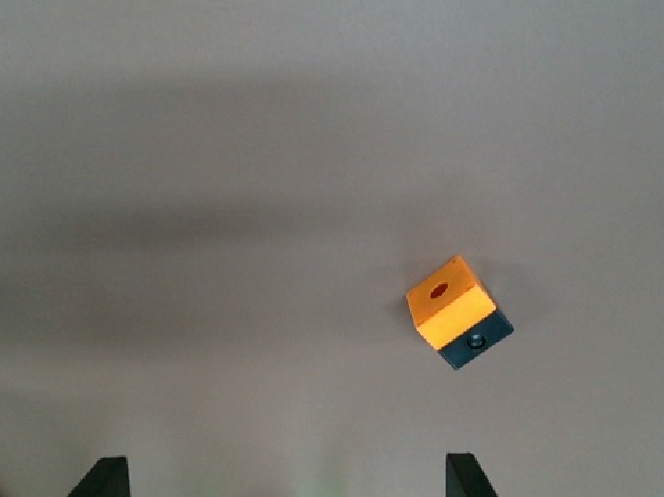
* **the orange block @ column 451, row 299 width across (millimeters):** 73
